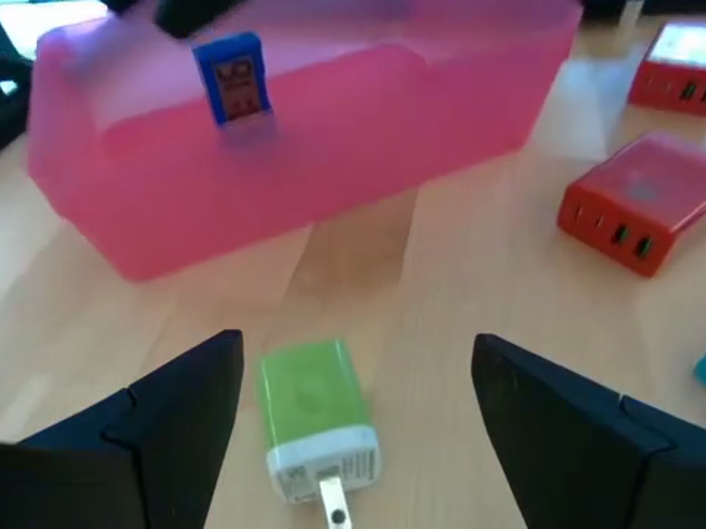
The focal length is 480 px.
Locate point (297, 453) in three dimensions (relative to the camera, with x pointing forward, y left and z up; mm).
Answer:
(128, 15, -51)

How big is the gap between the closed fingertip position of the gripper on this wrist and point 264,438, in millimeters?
75

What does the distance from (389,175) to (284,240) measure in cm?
6.1

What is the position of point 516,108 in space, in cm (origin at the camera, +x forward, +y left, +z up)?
(24.7, -8.2, 7.9)

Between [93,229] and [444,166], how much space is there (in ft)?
0.564

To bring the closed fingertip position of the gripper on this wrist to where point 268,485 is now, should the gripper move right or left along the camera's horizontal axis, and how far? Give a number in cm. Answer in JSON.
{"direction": "left", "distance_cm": 2.8}

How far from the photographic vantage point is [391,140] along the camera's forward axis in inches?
8.86

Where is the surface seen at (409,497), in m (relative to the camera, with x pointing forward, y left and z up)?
(0.149, -0.017, -0.073)

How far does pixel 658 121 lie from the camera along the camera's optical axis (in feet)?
0.918

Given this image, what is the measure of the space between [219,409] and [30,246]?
218mm

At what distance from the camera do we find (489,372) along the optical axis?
9.9 centimetres

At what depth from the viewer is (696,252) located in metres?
0.212

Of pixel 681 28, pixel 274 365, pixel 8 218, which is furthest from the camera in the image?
pixel 681 28

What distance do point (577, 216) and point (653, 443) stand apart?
0.559ft

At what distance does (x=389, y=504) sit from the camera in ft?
0.485

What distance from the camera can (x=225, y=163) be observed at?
192 millimetres

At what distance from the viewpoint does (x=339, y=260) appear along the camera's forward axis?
220mm

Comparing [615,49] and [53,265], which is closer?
[53,265]

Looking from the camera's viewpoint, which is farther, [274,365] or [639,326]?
[639,326]

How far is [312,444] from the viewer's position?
5.08 inches

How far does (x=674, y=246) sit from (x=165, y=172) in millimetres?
199

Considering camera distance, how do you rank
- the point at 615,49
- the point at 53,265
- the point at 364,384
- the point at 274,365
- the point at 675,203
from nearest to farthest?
the point at 274,365, the point at 364,384, the point at 675,203, the point at 53,265, the point at 615,49

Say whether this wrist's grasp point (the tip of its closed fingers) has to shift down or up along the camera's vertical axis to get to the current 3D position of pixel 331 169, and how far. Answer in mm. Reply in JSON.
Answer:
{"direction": "up", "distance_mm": 64}

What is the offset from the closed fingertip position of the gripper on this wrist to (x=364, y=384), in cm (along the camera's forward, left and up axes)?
(6.7, -0.3, -2.4)

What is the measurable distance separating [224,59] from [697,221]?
0.732 feet

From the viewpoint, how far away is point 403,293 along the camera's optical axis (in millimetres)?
206

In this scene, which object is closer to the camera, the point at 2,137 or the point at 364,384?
the point at 364,384
